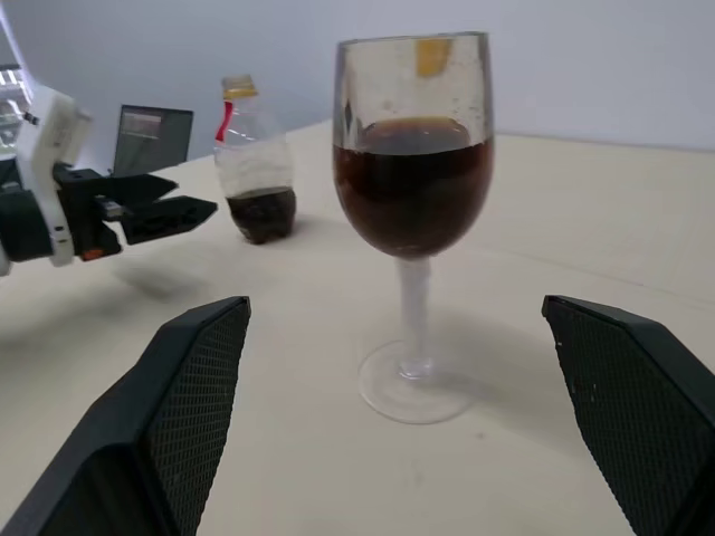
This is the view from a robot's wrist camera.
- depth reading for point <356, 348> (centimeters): 28.8
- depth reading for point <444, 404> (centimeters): 24.2
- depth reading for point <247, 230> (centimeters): 42.3
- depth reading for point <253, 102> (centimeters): 39.8
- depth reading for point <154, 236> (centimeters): 35.0
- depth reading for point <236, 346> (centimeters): 9.3
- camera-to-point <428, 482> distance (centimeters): 20.2
